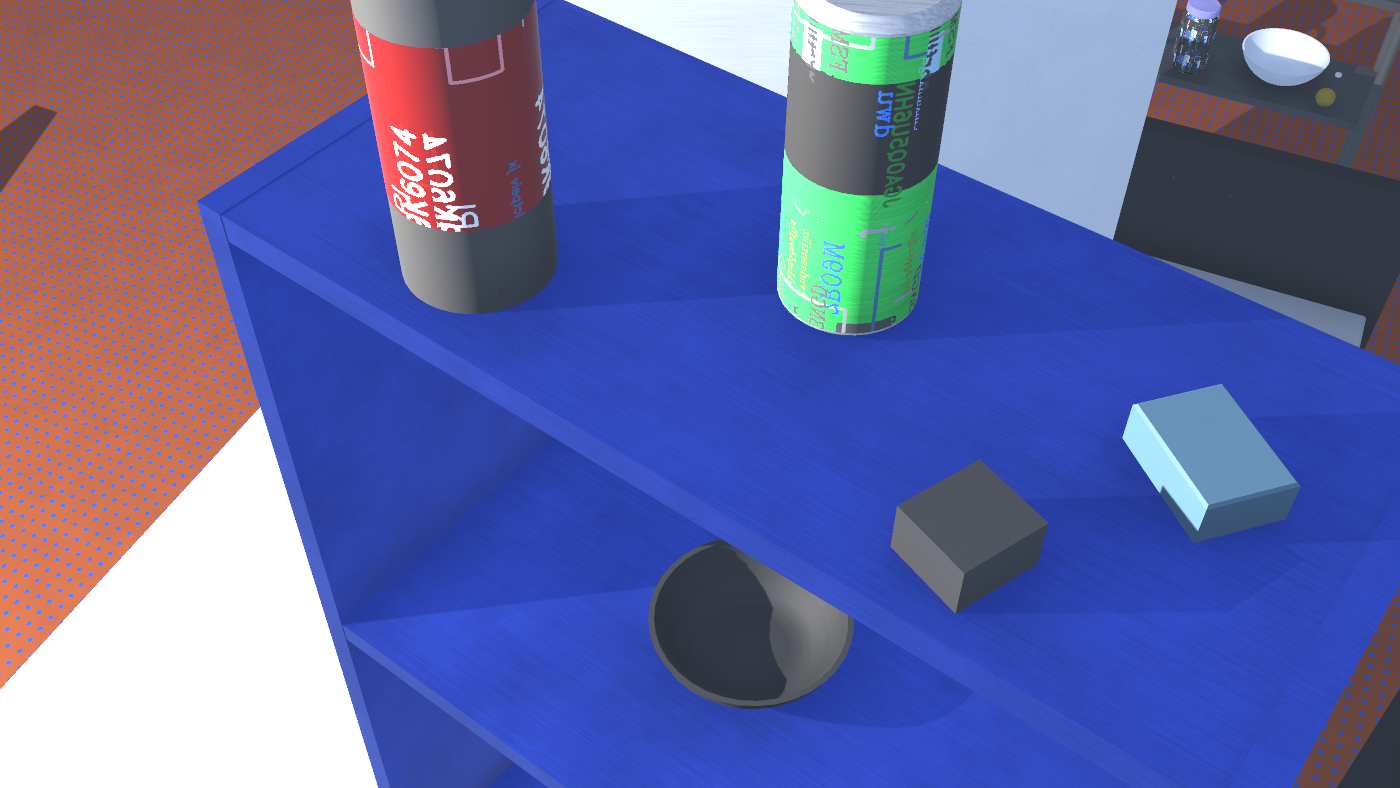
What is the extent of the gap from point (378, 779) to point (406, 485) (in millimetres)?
244

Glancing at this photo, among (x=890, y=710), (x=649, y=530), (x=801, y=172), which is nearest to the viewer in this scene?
(x=801, y=172)

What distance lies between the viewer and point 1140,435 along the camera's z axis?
19.42 inches

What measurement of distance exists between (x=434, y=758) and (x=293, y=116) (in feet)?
7.379

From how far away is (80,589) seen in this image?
2.152 metres

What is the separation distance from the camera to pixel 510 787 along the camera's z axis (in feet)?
3.405

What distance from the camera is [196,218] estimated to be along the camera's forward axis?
2.735 metres

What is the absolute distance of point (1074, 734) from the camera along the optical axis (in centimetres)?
43.4

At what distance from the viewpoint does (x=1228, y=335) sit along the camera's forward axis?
54.3 cm

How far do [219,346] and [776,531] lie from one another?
7.197 ft

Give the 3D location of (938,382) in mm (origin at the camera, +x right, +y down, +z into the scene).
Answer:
(85, -4, 526)

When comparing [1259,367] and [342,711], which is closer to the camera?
[1259,367]

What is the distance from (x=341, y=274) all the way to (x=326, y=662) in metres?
0.632

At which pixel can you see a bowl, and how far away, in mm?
(744, 630), 786 mm

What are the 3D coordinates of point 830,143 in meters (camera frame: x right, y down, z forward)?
(0.042, -0.081, 0.479)

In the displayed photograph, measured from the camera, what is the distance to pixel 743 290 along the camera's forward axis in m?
0.559

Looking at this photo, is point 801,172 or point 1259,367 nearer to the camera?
point 801,172

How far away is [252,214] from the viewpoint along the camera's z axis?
589 millimetres
